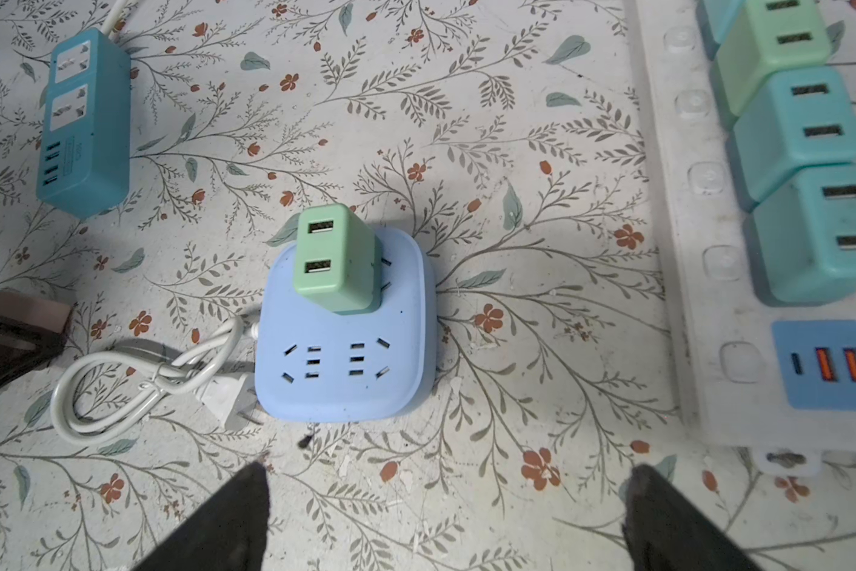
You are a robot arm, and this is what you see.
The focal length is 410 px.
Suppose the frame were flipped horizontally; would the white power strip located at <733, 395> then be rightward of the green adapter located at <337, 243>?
no
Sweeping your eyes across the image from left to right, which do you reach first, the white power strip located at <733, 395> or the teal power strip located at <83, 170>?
the teal power strip
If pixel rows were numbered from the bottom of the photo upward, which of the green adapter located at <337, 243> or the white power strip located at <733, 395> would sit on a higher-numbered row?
the green adapter
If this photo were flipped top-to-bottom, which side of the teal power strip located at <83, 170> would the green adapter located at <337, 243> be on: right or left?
right
